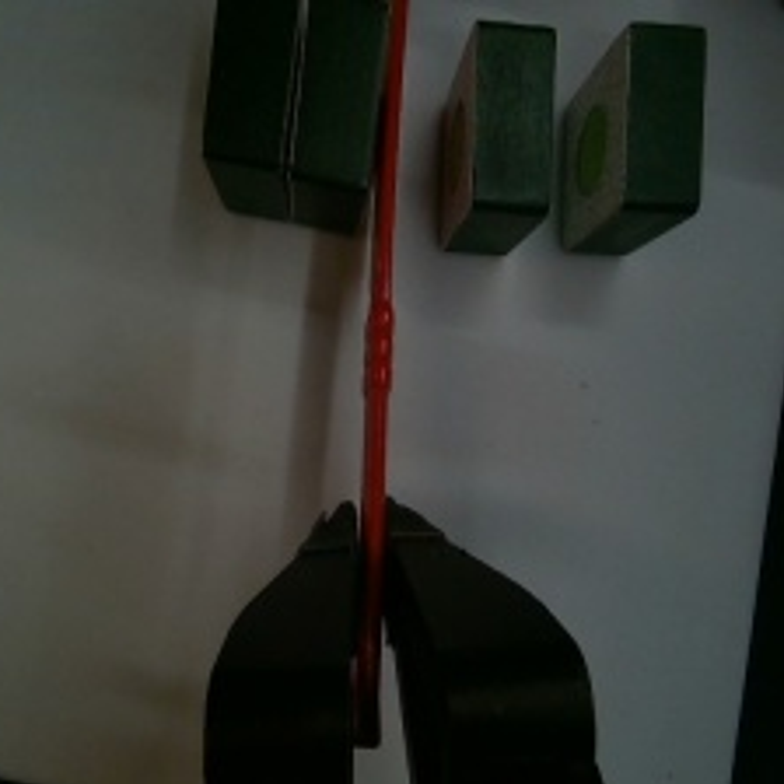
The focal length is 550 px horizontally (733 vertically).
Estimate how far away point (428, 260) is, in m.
0.188
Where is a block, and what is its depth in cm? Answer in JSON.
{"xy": [635, 134], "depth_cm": 15.3}
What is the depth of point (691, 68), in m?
0.152
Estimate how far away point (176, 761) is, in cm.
18.4
